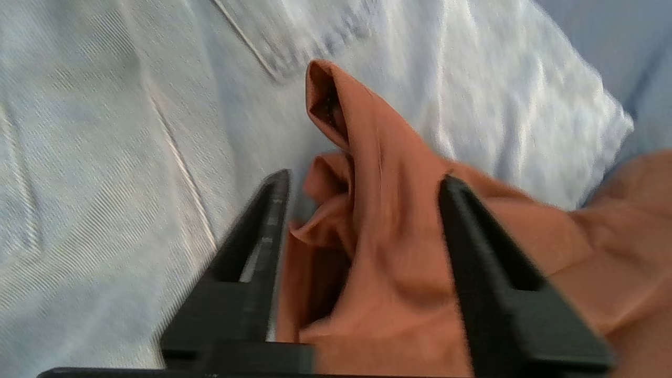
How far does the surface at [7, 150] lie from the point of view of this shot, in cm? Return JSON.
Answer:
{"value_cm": 14.5}
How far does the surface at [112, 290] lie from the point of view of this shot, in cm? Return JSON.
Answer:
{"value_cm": 16.6}
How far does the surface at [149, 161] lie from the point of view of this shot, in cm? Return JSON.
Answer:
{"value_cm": 16.4}
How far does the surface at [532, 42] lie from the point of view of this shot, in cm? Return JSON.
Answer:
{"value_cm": 26.7}
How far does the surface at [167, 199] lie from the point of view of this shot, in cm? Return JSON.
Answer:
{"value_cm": 16.7}
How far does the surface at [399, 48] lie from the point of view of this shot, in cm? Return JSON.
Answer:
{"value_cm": 22.5}
